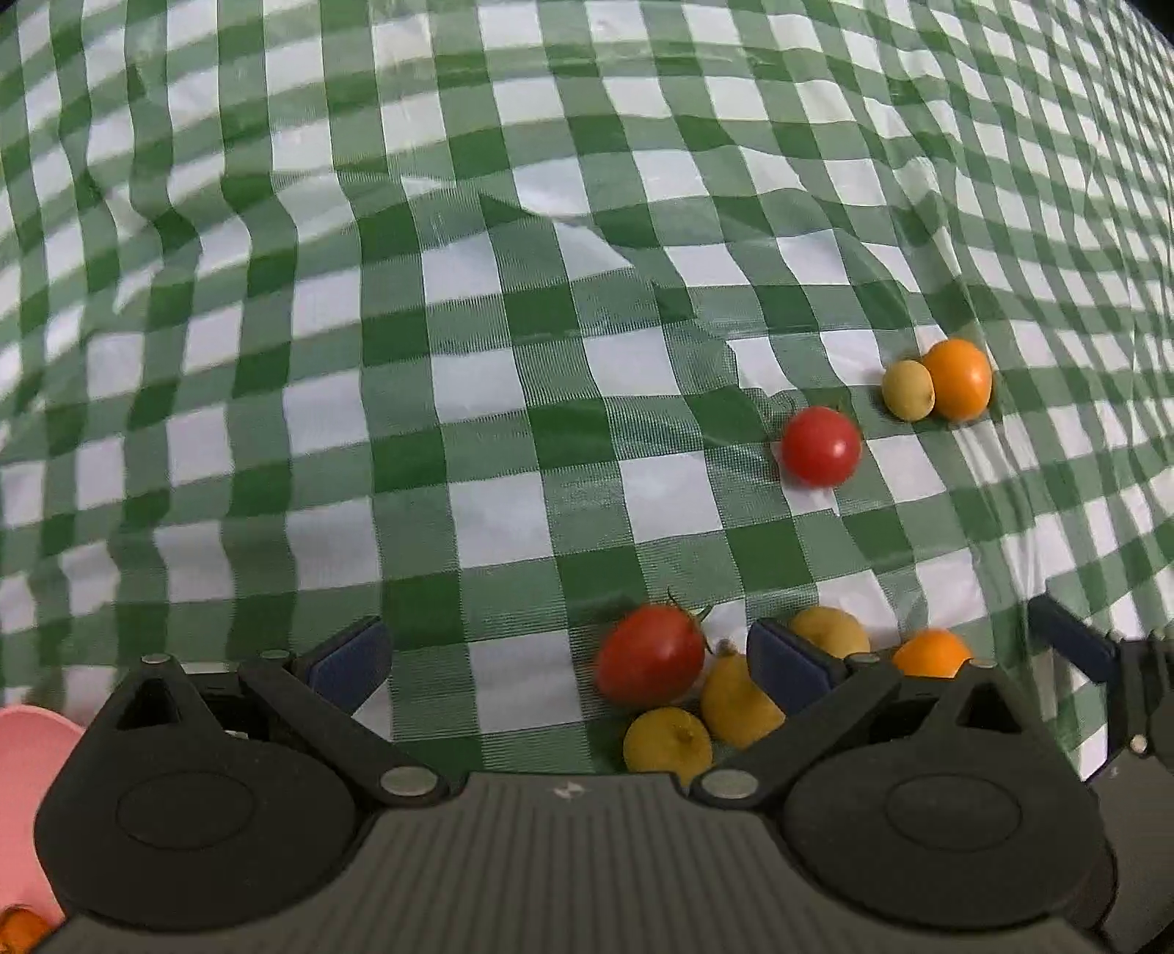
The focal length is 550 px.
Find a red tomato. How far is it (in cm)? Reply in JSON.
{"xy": [650, 654], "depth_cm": 15.0}
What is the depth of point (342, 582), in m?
0.174
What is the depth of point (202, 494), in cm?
18.2
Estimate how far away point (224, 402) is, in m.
0.196
